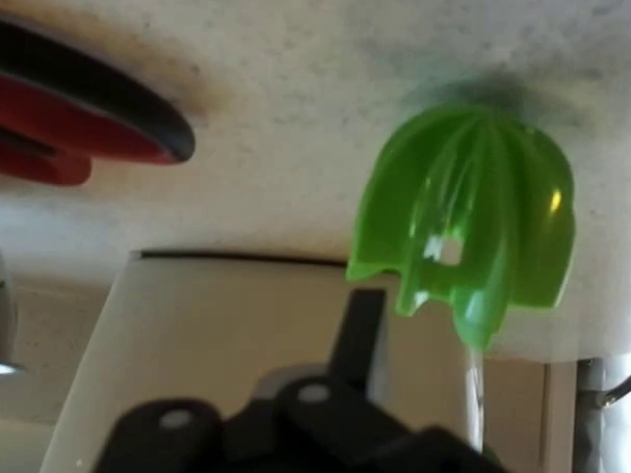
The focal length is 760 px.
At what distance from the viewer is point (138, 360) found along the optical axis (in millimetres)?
378

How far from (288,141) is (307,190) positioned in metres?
0.048

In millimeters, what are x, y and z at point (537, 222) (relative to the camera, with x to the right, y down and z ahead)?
(53, -3, 176)

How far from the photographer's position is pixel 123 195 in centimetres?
32.7

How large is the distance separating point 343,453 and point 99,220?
0.292 m

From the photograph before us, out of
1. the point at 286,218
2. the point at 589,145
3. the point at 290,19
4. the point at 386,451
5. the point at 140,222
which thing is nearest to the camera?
the point at 386,451

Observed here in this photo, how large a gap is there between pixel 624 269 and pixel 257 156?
0.180m

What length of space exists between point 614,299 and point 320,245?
16.6cm

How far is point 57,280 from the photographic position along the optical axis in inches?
21.86

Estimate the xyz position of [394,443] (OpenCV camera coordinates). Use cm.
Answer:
(1.0, 2.6, 9.6)

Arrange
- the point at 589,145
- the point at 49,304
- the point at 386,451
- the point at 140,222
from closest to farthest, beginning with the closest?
the point at 386,451 < the point at 589,145 < the point at 140,222 < the point at 49,304

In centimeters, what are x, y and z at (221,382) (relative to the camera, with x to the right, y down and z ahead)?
(-4.2, 6.7, 36.5)

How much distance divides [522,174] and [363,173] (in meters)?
0.088

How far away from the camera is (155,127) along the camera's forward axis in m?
0.213

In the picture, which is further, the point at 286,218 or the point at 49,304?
the point at 49,304

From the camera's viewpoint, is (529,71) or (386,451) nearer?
(386,451)

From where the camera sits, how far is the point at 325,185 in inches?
10.91

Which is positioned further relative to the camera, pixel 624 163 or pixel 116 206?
pixel 116 206

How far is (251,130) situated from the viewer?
0.234 metres

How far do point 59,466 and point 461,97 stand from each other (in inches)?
10.15

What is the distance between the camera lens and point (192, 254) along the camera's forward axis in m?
0.417

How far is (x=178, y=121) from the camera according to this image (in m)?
0.220

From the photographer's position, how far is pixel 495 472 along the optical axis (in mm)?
88
